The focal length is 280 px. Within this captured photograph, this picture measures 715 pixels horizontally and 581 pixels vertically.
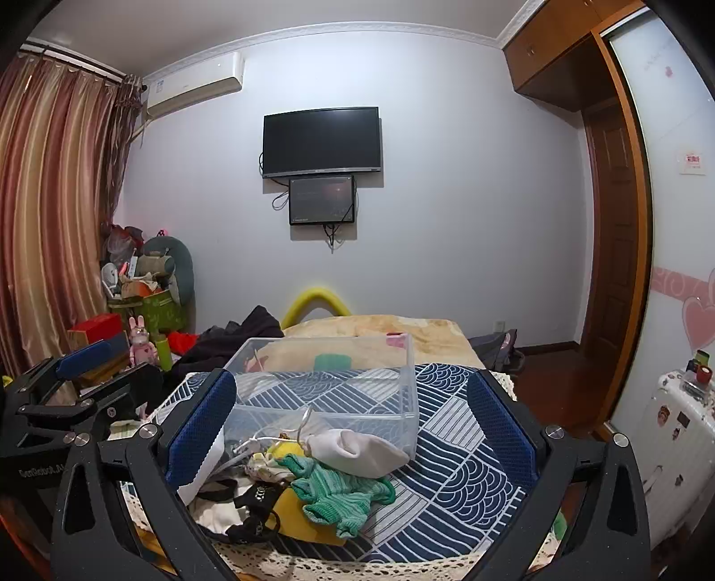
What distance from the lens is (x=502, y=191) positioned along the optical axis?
1.525 metres

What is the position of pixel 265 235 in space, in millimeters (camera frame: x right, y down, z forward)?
(-533, -389, 1661)

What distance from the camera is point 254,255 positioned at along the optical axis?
1694 millimetres

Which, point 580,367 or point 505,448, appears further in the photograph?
point 580,367

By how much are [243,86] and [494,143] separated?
1.754 meters

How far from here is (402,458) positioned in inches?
9.07

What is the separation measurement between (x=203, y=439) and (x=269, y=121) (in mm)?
1814

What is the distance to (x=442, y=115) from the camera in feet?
4.672

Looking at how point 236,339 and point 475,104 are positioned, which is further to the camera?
point 475,104

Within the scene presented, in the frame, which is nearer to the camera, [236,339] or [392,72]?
[236,339]

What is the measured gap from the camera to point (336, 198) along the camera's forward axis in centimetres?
152.6

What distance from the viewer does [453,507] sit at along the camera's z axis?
0.191 m

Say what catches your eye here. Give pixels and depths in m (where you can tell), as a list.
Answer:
- white suitcase [675, 434]
- green knit cloth [339, 492]: 0.180 m
- white sock [358, 452]: 0.198 m
- clear plastic bin [330, 385]
- blue-and-white patterned cloth [460, 447]: 0.258 m

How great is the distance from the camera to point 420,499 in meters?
0.210

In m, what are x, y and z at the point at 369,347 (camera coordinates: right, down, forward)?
(0.027, 0.071, 0.394)

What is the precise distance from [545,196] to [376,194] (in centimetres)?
122.6

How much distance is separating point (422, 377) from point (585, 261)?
2158 mm

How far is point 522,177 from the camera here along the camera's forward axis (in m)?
1.487
